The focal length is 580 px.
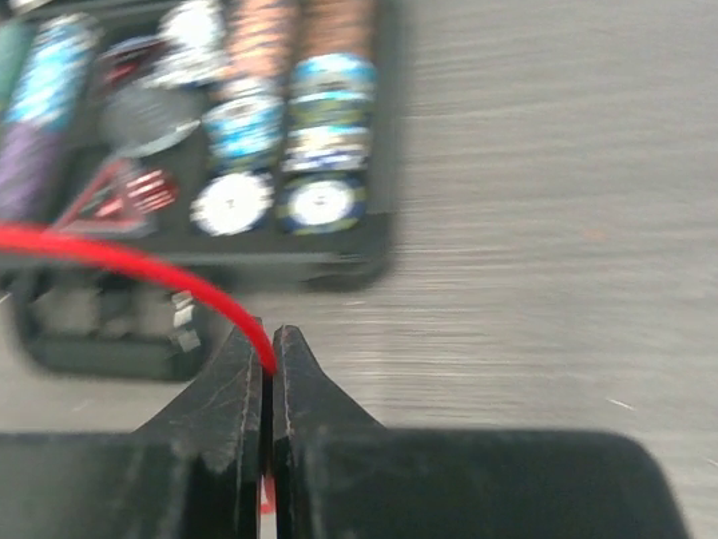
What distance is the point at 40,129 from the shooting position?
0.356m

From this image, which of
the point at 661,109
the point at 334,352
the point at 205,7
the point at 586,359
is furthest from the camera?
the point at 205,7

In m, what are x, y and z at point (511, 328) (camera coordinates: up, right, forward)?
(-0.031, 0.080, 0.322)

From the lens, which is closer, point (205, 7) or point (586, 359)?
point (586, 359)

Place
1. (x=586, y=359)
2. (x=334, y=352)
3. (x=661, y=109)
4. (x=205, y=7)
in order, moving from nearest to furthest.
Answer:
1. (x=586, y=359)
2. (x=334, y=352)
3. (x=661, y=109)
4. (x=205, y=7)

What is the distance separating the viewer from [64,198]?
0.349 meters

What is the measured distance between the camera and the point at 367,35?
13.47 inches

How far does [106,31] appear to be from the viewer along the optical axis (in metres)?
0.404

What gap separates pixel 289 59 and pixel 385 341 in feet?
0.593

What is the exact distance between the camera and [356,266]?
0.303 m

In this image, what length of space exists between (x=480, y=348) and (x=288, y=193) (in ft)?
0.439

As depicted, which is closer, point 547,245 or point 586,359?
point 586,359

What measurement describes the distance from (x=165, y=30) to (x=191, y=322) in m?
0.219

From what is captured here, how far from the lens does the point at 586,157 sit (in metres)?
0.357

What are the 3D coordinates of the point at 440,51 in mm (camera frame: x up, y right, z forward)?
(150, 55, 408)

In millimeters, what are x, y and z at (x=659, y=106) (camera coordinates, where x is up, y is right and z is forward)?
(96, 174, 363)

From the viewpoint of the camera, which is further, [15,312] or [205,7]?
[205,7]

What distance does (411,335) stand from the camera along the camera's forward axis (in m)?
0.329

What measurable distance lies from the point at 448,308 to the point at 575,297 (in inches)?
2.58

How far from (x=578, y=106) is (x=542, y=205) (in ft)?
0.238

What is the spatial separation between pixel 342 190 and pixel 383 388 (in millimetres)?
110

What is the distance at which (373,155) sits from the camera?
1.044 ft

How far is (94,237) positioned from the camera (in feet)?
1.086
